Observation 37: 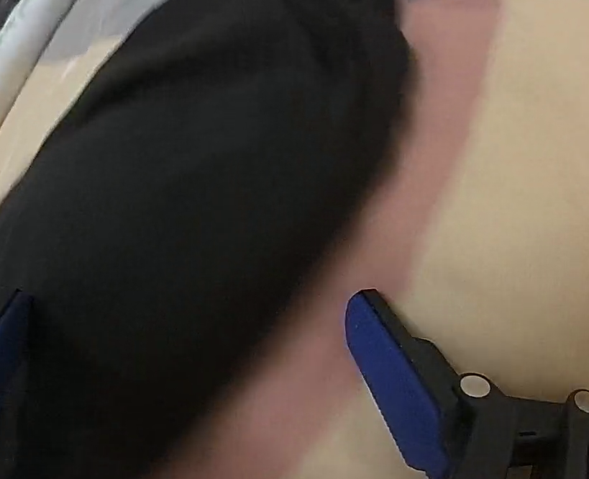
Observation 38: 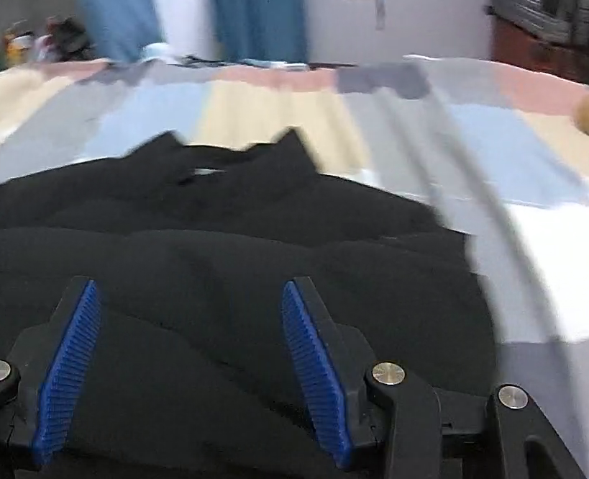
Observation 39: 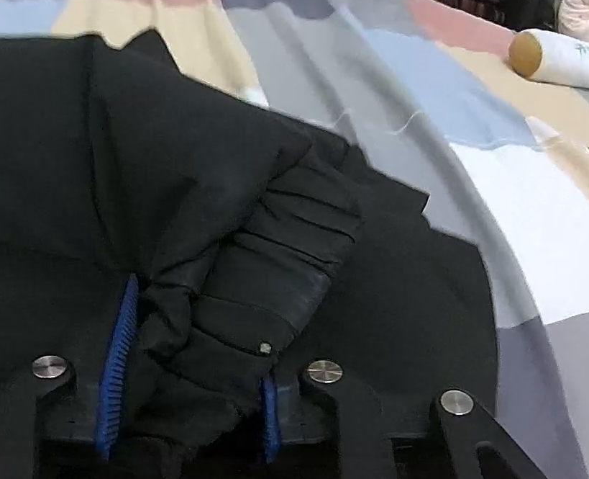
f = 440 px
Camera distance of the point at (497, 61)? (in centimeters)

54.7 cm.

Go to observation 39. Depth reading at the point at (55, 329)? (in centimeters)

9.9 cm.

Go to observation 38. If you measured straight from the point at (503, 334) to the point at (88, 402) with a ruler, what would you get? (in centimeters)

30.5 cm.

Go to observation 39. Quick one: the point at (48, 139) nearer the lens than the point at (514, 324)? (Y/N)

Y.

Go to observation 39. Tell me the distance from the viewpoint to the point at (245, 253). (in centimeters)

10.8 cm.

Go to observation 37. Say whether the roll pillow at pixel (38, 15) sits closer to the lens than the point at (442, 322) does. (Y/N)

N.

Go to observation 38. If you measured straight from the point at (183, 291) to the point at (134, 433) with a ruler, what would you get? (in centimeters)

8.2 cm.

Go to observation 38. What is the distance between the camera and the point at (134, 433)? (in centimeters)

19.7 cm.

